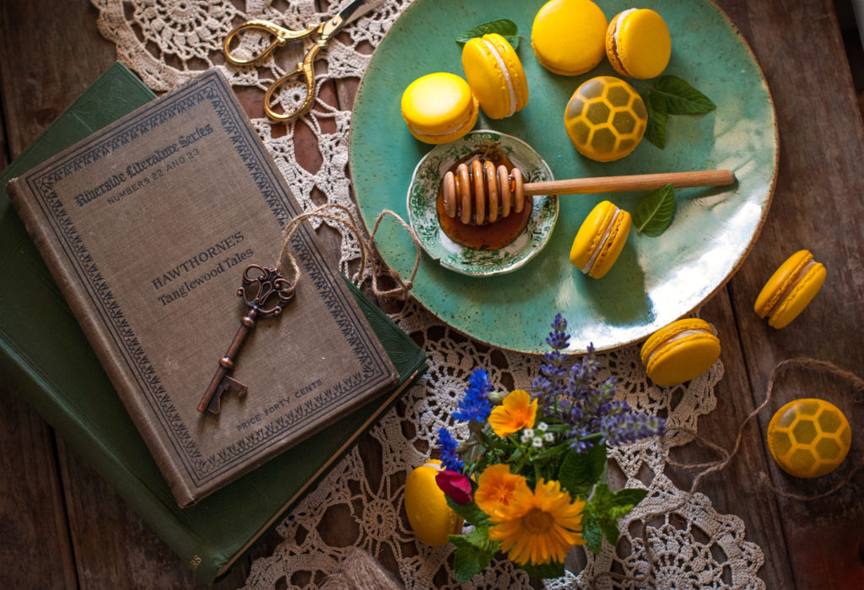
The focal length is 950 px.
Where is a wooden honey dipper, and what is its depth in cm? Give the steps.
Pixel: (516, 190)
Endpoints: (444, 195), (734, 177)
Span in pixels = sqrt((734 - 444)^2 + (195 - 177)^2) = 291 px
Real span ≈ 15.2 cm
Distance from the camera = focal length * real span / span in pixels = 950 * 15.2 / 291 = 49.6 cm
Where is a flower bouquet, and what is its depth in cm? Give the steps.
Pixel: (539, 464)
Endpoints: (464, 581), (594, 355)
Span in pixels = sqrt((594 - 464)^2 + (581 - 355)^2) = 261 px
Real span ≈ 10.7 cm
Distance from the camera = focal length * real span / span in pixels = 950 * 10.7 / 261 = 38.9 cm
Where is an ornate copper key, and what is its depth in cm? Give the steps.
Pixel: (258, 304)
Endpoints: (210, 411), (274, 269)
Span in pixels = sqrt((274 - 210)^2 + (411 - 269)^2) = 156 px
Real span ≈ 7.7 cm
Distance from the camera = focal length * real span / span in pixels = 950 * 7.7 / 156 = 46.9 cm
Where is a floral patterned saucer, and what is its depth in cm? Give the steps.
Pixel: (470, 255)
Endpoints: (411, 186), (553, 227)
Span in pixels = sqrt((553 - 411)^2 + (227 - 186)^2) = 148 px
Real span ≈ 7.9 cm
Distance from the camera = focal length * real span / span in pixels = 950 * 7.9 / 148 = 50.7 cm
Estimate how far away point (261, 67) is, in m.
0.536
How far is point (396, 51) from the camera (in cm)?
51.2
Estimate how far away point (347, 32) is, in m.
0.534
